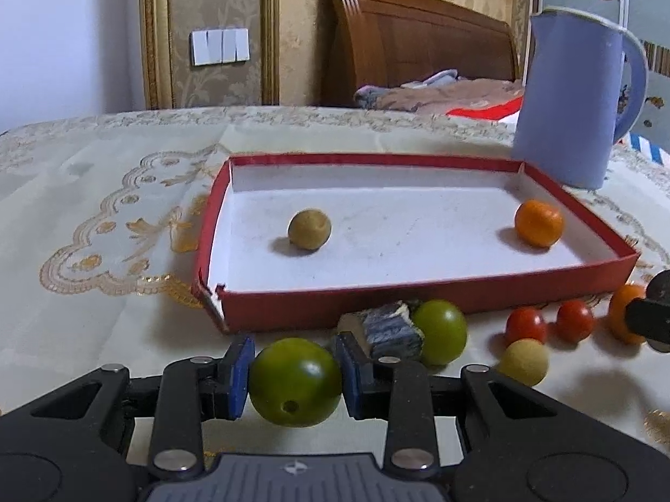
To group a napkin with the red tray near x=488, y=292, which side of the photo, left or right, should it be placed on?
(A) right
(B) left
A
If you cropped inward from the left edge of this photo, which would be cut off first, the pale yellow fruit near x=523, y=361 or the green round fruit near x=296, y=390?
(A) the green round fruit
(B) the pale yellow fruit
A
After a vertical flip (top swapped with bottom), which half of the image would the orange near x=538, y=222 be in, left or right?
(A) left
(B) right
B
In the image, which direction should the orange near x=538, y=222 be nudged to increase its distance from the small brown fruit near x=310, y=231, left or right?
(A) right
(B) left
A
